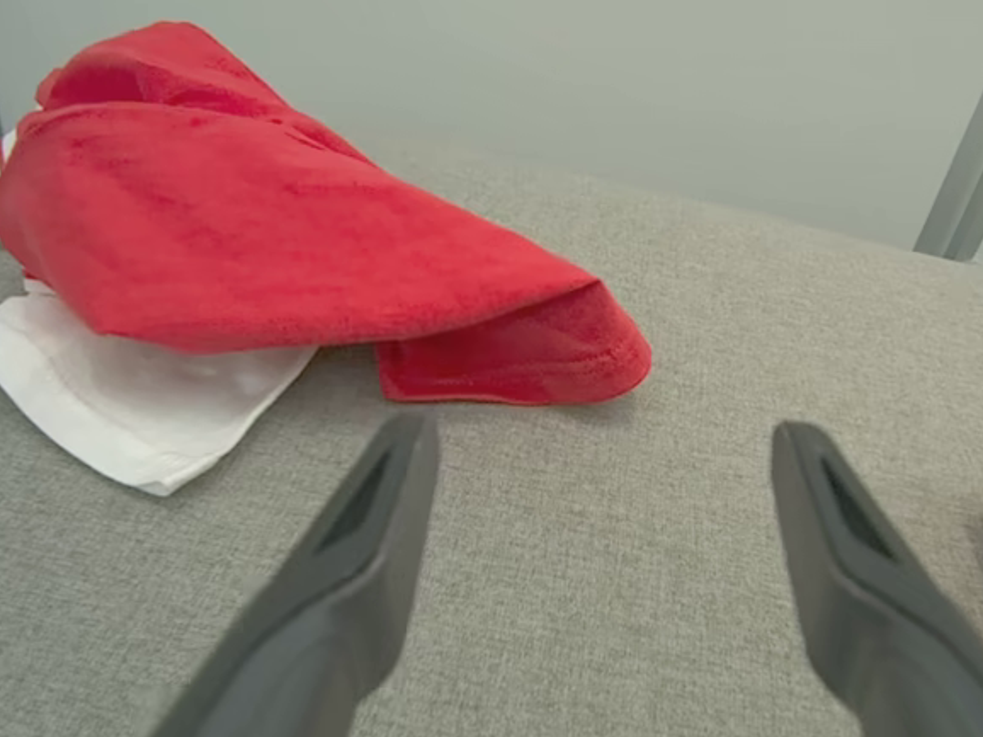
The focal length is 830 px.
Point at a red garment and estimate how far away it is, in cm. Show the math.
Location: (210, 227)
Endpoints: (38, 111), (499, 401)
Span in pixels = sqrt((499 - 38)^2 + (401 - 111)^2) = 545 px
Physical span: about 16.2 cm
Depth = focal length * physical span / span in pixels = 830 * 16.2 / 545 = 24.7 cm
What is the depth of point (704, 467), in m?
0.271
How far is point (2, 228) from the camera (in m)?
0.263
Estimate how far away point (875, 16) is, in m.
0.667
